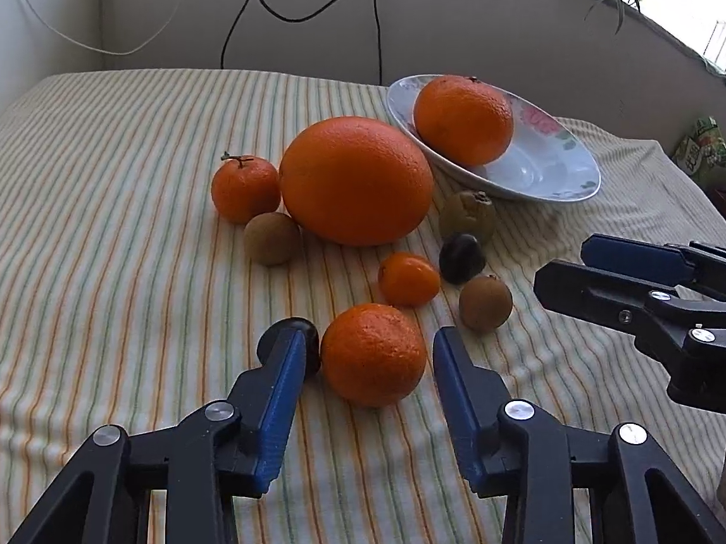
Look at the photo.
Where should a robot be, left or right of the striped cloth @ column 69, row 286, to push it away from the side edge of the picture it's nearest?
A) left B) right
A
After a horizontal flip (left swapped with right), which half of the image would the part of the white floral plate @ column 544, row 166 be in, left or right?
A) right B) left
B
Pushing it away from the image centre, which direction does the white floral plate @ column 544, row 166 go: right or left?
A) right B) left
A
